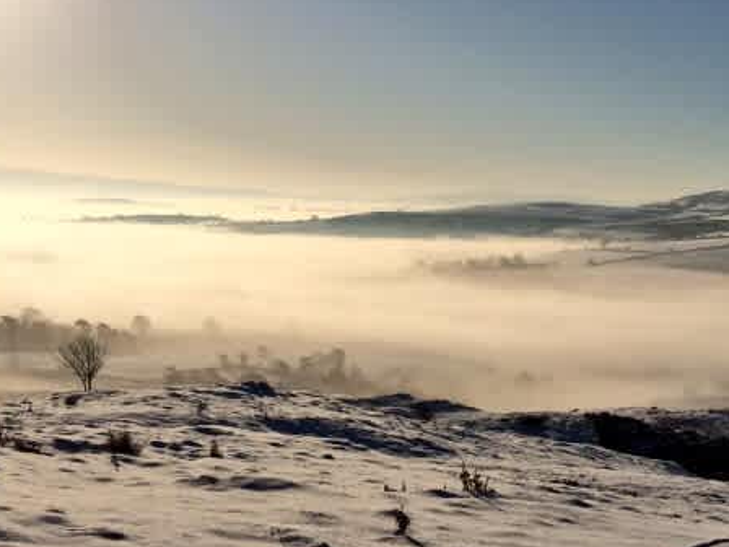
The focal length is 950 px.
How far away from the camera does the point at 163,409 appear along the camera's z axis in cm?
2274

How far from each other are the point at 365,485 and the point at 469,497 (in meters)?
1.48

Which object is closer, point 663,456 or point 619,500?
point 619,500

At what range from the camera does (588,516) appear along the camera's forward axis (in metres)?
12.6

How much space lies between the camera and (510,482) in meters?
15.9

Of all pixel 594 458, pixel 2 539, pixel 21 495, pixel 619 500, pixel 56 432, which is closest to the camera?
pixel 2 539

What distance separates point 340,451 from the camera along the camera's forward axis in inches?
748

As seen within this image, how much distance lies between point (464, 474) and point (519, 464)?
21.7 feet

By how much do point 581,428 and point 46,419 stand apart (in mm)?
39653

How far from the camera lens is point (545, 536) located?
35.4ft

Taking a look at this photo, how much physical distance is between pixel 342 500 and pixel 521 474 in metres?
6.89

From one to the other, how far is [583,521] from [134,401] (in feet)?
47.6

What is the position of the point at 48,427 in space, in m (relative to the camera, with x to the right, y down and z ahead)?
(-5.85, 2.87, 19.29)

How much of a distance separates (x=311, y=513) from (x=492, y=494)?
3932 millimetres

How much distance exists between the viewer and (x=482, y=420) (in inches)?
2074

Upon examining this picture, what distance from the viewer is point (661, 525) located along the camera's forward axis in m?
12.3

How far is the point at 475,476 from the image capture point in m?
15.3

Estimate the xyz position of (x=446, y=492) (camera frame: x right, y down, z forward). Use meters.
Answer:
(1.24, 3.14, 13.83)

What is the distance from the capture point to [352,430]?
2258 cm

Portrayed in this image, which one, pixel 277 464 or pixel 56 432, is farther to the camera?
pixel 56 432

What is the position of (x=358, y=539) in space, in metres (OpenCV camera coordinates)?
(0.00, 2.59, 9.58)

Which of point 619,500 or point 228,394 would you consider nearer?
point 619,500

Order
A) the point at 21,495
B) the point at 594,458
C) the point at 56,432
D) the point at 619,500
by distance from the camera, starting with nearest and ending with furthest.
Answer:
the point at 21,495
the point at 619,500
the point at 56,432
the point at 594,458
